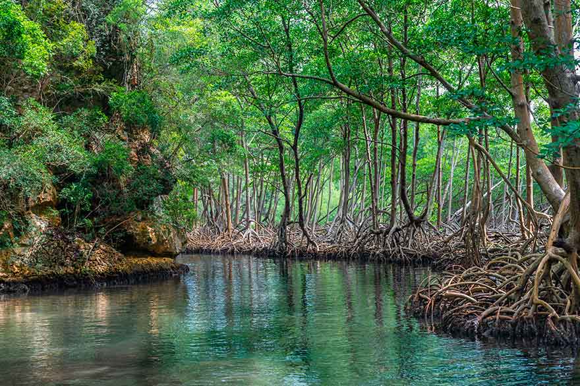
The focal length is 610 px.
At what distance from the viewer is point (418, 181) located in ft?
124

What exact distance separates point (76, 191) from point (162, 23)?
8251 mm

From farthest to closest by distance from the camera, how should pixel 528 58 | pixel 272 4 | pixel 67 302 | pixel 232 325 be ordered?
pixel 272 4 > pixel 67 302 > pixel 232 325 > pixel 528 58

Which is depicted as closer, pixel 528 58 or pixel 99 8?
pixel 528 58

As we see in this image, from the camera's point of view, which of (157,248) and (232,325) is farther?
(157,248)

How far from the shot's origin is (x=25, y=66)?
48.0ft

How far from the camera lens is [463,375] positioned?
6484mm

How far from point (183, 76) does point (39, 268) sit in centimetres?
840

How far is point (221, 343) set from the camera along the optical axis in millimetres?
8477

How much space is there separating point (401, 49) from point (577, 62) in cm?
333

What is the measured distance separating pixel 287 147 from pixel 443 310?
22.3 meters

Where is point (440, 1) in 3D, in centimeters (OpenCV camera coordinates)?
(373, -474, 1521)

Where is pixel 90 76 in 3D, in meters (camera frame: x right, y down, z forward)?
(-6.08, -3.55, 18.73)

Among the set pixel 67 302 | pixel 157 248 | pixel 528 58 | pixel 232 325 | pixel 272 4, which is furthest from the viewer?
pixel 157 248

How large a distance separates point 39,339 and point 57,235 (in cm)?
742

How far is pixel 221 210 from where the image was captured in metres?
34.0

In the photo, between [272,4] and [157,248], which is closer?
[272,4]

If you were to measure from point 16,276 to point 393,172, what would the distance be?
12276 mm

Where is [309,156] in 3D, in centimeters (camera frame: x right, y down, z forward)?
(95, -178, 2994)

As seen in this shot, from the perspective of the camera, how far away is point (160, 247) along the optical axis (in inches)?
722

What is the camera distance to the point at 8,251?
14680mm

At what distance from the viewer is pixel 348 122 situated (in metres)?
23.7

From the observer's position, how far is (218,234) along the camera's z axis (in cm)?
3219
